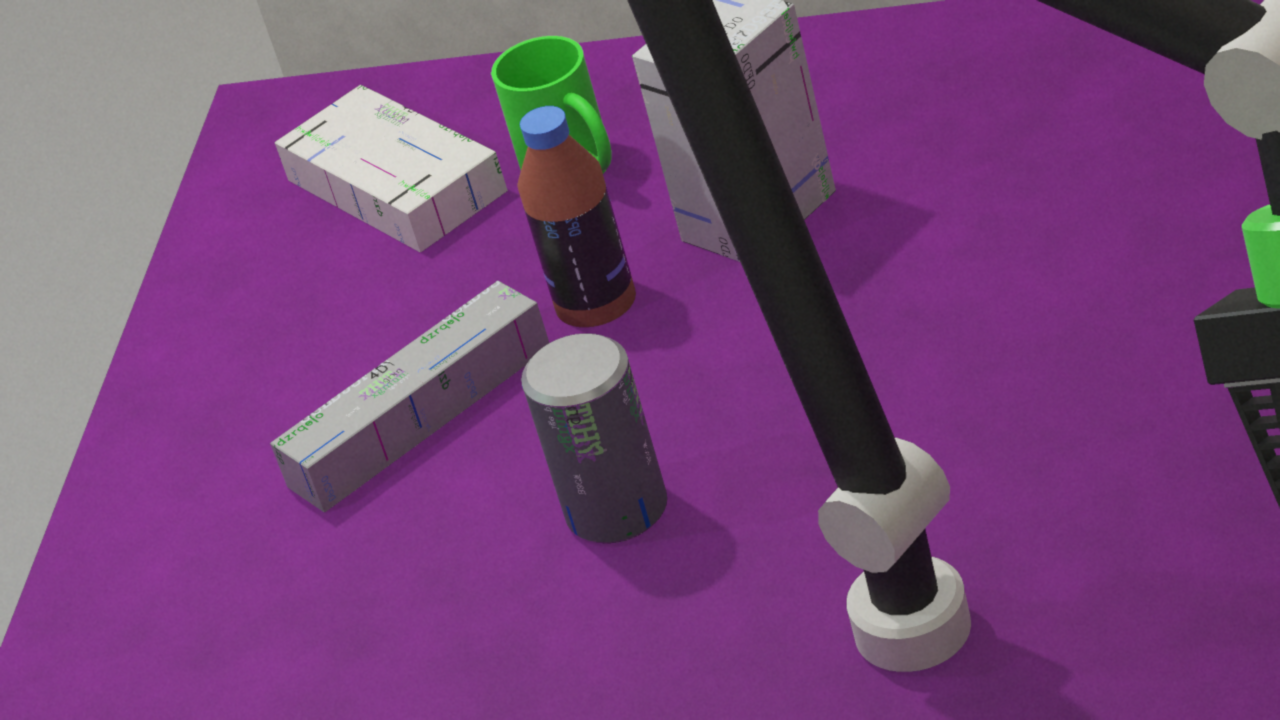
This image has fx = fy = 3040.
A straight line from the can near (595, 438) to the box near (410, 396) would be 0.20m long.
The spot at pixel (429, 412) and the bottle near (572, 224) sit about 0.16m from each other.
The estimated distance from the spot at pixel (934, 502) to the spot at pixel (446, 60) is 0.80m.
From the look of it, the bottle near (572, 224) is 2.01m from the camera.
From the lens, the box near (410, 396) is about 1.99m away.
The distance from the spot at pixel (806, 11) to the spot at pixel (557, 288) is 0.53m.
From the viewpoint of this photo, the spot at pixel (238, 165) is 2.31m away.
Between the spot at pixel (560, 435) and the spot at pixel (446, 60), the greater distance from the camera belongs to the spot at pixel (446, 60).
